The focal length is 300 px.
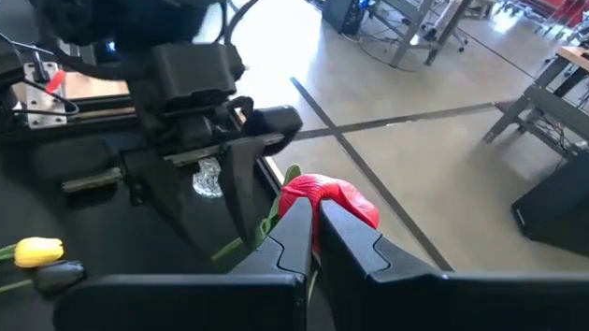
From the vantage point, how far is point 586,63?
184.9cm

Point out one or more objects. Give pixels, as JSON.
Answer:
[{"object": "red tulip", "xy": [330, 196]}]

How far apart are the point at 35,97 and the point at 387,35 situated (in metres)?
3.419

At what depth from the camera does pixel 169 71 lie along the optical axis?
19.5 cm

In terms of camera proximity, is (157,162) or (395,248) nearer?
(395,248)

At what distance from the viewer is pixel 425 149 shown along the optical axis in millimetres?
2214

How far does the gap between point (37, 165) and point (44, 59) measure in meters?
0.230

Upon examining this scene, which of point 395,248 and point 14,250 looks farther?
point 14,250

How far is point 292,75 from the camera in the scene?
2.448 metres

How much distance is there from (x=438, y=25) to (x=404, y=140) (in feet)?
5.376

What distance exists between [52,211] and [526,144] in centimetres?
321.5

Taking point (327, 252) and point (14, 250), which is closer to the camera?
point (327, 252)

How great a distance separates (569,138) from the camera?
2.272m

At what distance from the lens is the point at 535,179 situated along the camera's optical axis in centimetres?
228.2

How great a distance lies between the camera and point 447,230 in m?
1.731

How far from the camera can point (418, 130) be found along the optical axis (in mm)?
2351

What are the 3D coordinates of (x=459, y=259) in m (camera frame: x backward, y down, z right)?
(-1.615, 0.499, 0.876)

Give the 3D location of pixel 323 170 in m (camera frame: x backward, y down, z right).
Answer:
(-1.804, 0.029, 0.168)
